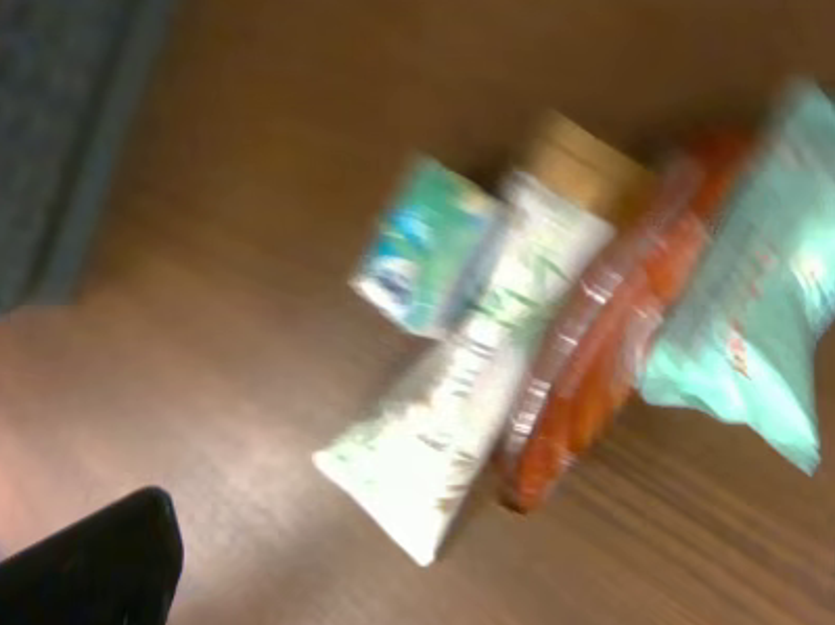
Operator: How far should the end effector advance along its axis to be level with the tube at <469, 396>? (in centimetres)
Robot: 16.8cm.
Operator: Which way should I jog the tool to line it up with the teal packet at <796, 281>, left or right?
Robot: Right.
Operator: how much further forward from fingertips to the teal packet at <796, 281>
(in centimetres)
Robot: 11.9cm.
Operator: how much to nudge the hand left or right for the tube
(in centimetres)
Robot: 1.7cm left.
Operator: Still short of the orange-red packet at <607, 341> after the jaws advance 9cm straight ahead?
Robot: Yep.
Operator: Should the TCP slide left or right to align with the orange-red packet at <607, 341>?
Robot: Right.
